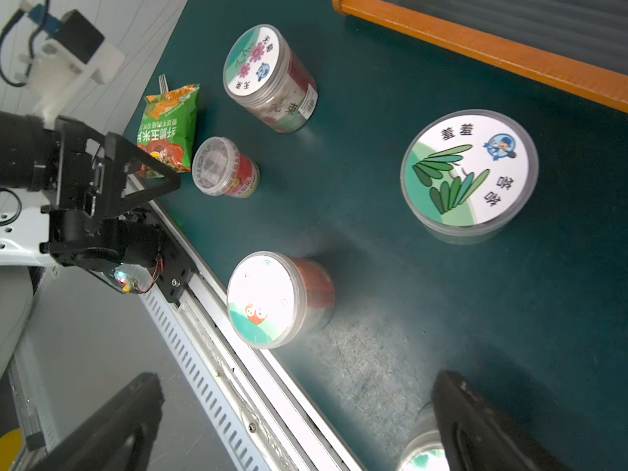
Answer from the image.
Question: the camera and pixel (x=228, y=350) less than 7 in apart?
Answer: no

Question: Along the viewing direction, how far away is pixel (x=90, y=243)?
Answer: approximately 13.5 in

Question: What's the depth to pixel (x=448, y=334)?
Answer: approximately 11.1 in

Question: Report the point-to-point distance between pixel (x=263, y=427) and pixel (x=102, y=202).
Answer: approximately 11.5 in

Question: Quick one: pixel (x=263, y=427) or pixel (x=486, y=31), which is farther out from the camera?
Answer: pixel (x=263, y=427)

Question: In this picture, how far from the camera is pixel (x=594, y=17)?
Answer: approximately 10.4 in

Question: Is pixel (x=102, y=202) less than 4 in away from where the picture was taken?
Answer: no

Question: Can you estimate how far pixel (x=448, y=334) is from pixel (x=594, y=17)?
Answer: approximately 11.4 in

